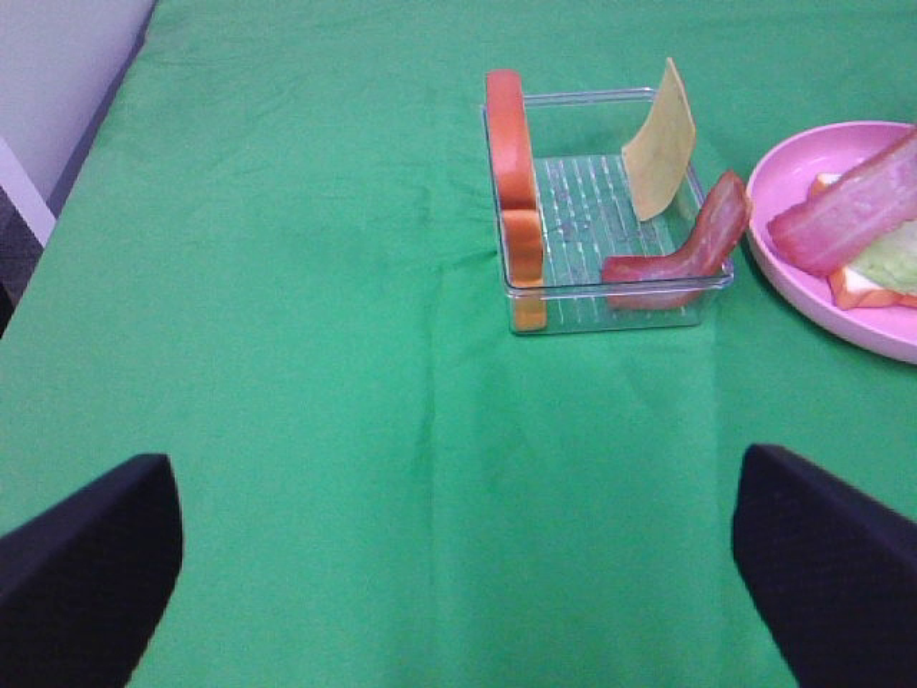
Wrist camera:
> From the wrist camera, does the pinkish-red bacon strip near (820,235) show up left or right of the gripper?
Right
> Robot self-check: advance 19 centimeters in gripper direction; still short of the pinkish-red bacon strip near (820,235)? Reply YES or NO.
YES
